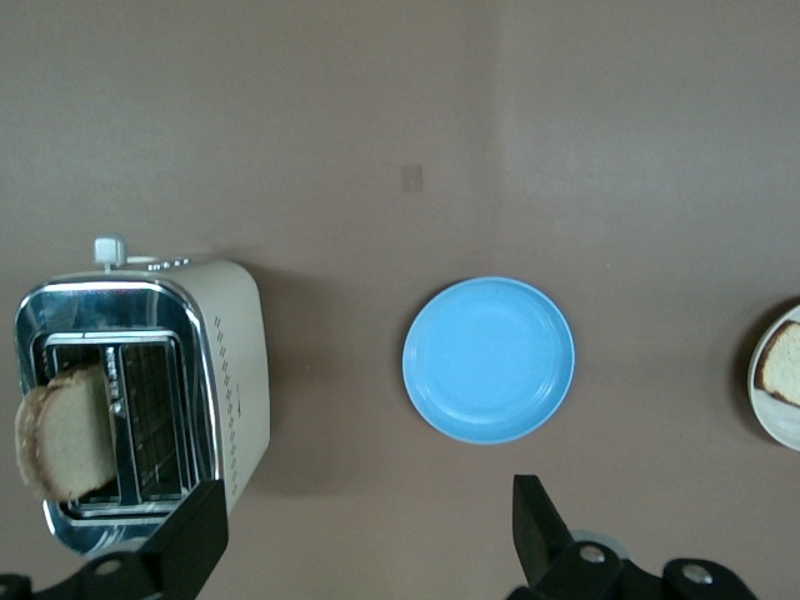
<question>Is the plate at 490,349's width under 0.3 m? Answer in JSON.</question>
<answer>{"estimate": true}</answer>
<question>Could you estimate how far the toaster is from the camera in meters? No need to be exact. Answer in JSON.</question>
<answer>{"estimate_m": 0.38}</answer>
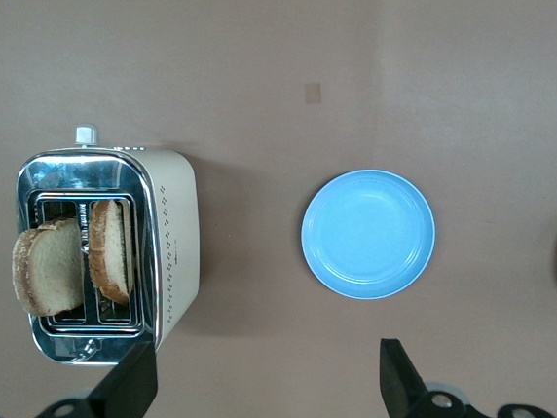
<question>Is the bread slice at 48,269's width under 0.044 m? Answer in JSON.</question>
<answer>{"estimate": false}</answer>
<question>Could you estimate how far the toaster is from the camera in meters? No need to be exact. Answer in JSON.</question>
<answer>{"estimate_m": 0.41}</answer>
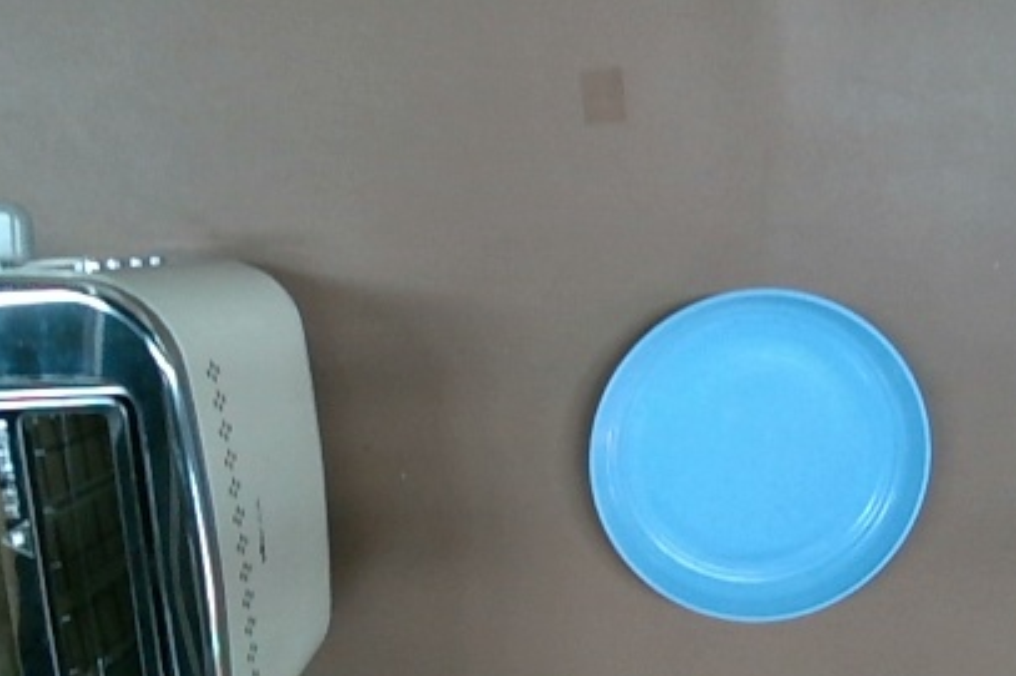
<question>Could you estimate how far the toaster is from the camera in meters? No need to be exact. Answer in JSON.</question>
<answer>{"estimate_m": 0.38}</answer>
